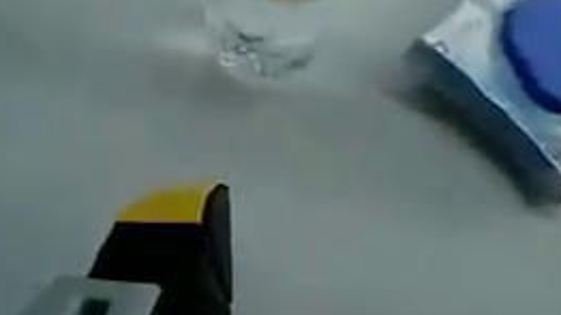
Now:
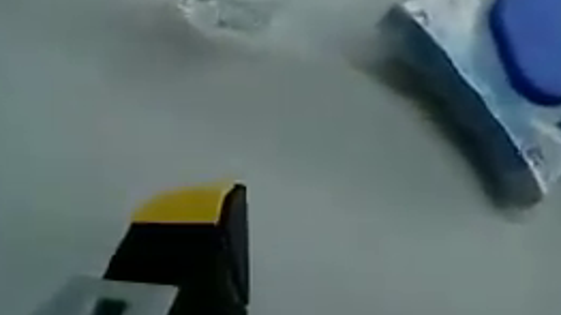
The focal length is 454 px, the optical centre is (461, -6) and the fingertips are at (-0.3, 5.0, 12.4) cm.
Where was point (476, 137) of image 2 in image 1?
[505, 148]
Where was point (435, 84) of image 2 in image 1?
[462, 105]
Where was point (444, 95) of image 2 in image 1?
[471, 114]
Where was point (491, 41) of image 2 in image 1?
[506, 60]
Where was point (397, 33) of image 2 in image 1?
[422, 63]
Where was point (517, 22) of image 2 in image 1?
[527, 39]
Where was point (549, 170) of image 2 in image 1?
out of view
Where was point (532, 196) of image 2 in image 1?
out of view
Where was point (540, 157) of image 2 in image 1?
out of view
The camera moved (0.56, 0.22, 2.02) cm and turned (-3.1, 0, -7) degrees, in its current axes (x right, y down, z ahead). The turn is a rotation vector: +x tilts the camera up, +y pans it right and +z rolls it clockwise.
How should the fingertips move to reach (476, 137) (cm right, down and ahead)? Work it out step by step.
In image 1: (505, 148)
Lens distortion: too large to triangulate
Depth ≈ 19.8 cm
Right of the camera ≈ 0.7 cm
Down from the camera ≈ 6.4 cm
From the fingertips = (right, down, depth) - fingertips = (0.7, 6.4, 19.8) - (-0.3, 5.0, 12.4) = (1.0, 1.4, 7.4) cm
Between the fingers? no
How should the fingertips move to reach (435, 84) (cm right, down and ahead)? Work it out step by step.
In image 1: (462, 105)
Lens distortion: small
Corrected for the turn = (462, 105) rotated by (3.1, 0, 7) degrees = (450, 79)
Disparity in x = 450 - 435 = 15 px
Pixels from centre = 450 - 461 = -11 px
Depth = (focal length × move right - pixels from centre × move ahead) / disparity = (454 × 0.56 - (-11) × 2.02) / 15 = (254.24 - (-22.22)) / 15 = 276.46 / 15 = 18.4 cm
Right of the camera = (x - centre x) × depth / focal length = (435 - 461) × 18.4 / 454 = -1.1 cm
Down from the camera = (y - centre y) × depth / focal length = (84 - (-6)) × 18.4 / 454 = 3.6 cm
From the fingertips = (right, down, depth) - fingertips = (-1.1, 3.6, 18.4) - (-0.3, 5.0, 12.4) = (-0.8, -1.4, 6.0) cm
Between the fingers? no
